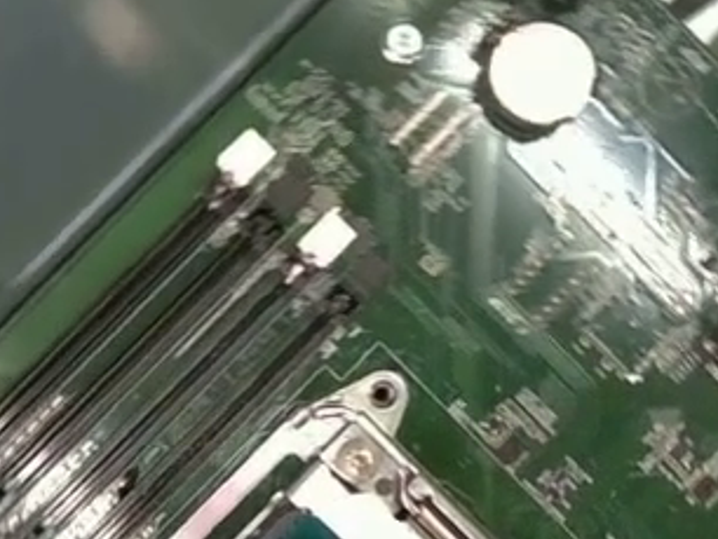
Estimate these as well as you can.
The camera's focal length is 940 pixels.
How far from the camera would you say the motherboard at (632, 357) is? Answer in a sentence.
Measured from the camera, the motherboard at (632, 357) is 189mm away.
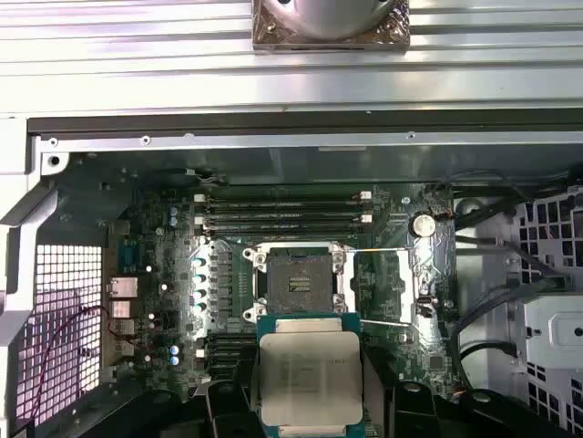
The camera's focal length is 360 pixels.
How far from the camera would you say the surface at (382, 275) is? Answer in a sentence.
Measured from the camera, the surface at (382, 275) is 328mm away.
